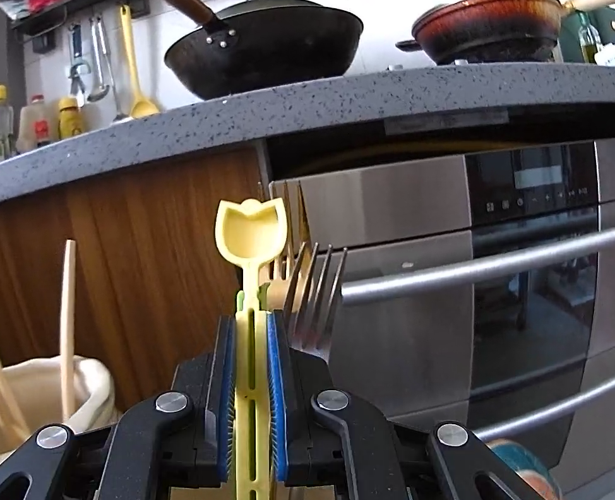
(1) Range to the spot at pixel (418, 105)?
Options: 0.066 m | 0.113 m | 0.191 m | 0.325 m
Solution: 0.325 m
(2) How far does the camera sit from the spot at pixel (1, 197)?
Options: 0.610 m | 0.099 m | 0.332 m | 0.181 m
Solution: 0.332 m
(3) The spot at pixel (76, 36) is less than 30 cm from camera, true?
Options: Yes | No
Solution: No
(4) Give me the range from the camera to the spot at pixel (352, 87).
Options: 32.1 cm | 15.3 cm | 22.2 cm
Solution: 32.1 cm
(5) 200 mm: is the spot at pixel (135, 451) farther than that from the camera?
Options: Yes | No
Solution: No
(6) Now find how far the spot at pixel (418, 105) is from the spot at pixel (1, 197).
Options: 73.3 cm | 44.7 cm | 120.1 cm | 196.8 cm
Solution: 44.7 cm
